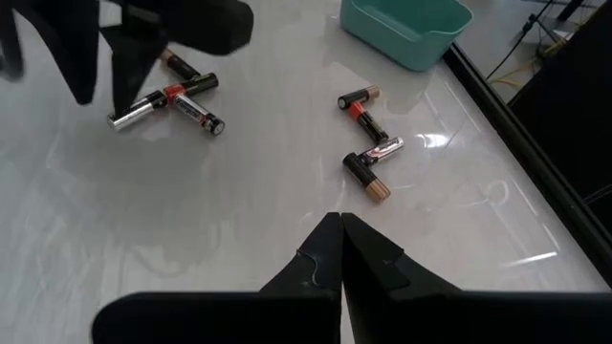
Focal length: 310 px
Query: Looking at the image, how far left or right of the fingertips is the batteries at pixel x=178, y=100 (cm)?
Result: left by 12.4 cm
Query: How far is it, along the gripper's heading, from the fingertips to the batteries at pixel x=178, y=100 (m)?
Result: ~0.176 m
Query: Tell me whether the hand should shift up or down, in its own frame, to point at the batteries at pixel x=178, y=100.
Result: up
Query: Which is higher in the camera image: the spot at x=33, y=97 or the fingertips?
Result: the spot at x=33, y=97
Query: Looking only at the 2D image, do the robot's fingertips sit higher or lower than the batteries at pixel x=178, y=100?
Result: lower
